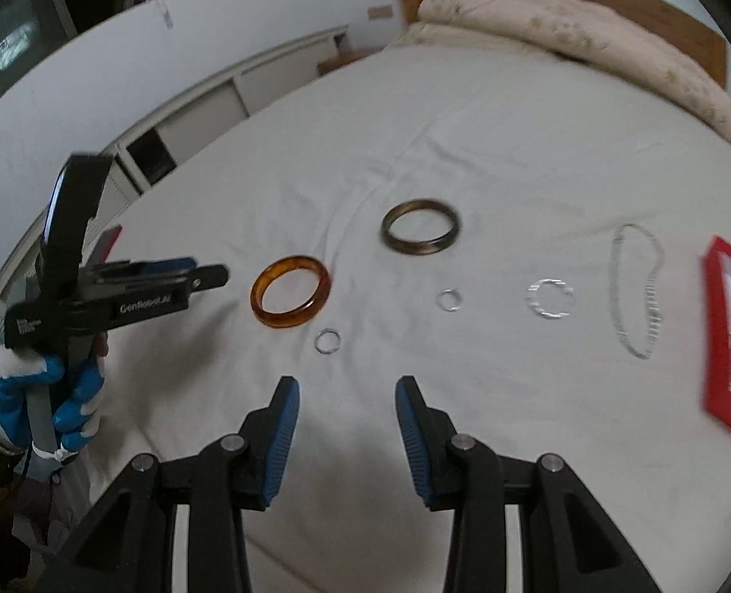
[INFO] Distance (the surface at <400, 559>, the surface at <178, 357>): 0.252 m.
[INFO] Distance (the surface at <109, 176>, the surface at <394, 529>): 1.399 m.
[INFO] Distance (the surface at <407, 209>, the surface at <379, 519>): 0.272 m.
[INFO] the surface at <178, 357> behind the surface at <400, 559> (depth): 0.120 m.
